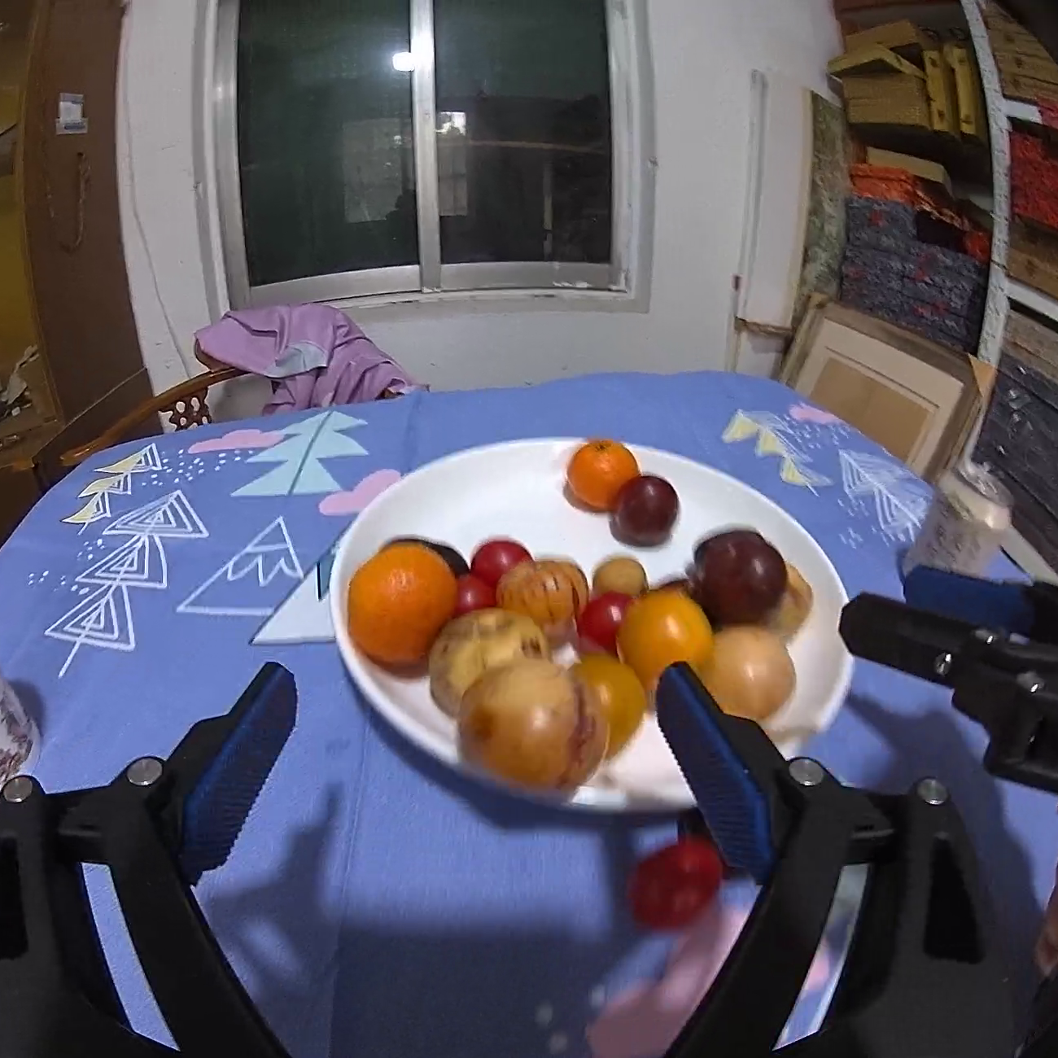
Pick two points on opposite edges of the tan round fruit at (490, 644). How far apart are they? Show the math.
Real size ≈ 4.4 cm
Opposite edges: (430, 682), (531, 619)
Size in the image = √((531 − 430)² + (682 − 619)²) = 119 px
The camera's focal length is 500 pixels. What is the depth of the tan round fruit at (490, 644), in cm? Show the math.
Depth = focal length × real size / size in the image = 500 × 4.4 / 119 = 18.5 cm
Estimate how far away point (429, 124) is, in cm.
96.1
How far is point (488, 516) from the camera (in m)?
0.31
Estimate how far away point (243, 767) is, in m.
0.08
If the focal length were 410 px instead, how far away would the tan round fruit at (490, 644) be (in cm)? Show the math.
Depth = focal length × real size / size in the image = 410 × 4.4 / 119 = 15.2 cm
